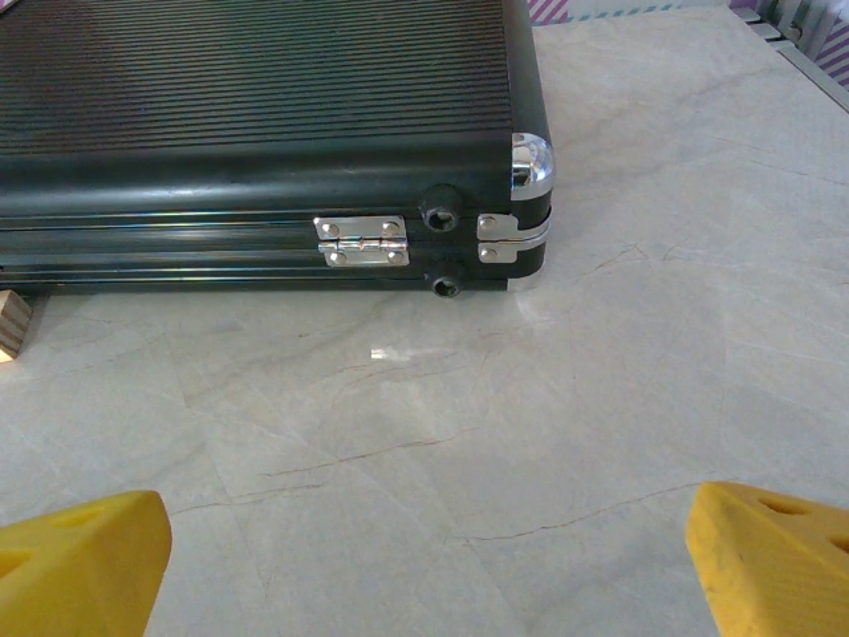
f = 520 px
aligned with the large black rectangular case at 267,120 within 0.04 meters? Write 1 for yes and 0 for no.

0

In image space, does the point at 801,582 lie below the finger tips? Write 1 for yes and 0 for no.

1.

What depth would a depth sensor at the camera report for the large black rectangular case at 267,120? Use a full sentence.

Seen from the camera, the large black rectangular case at 267,120 lies at a depth of 0.186 meters.

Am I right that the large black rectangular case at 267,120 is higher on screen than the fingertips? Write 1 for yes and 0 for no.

1.

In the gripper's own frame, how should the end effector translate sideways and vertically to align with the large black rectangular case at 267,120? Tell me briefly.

You'd move 0.056 meters to the left and 0.055 meters up.

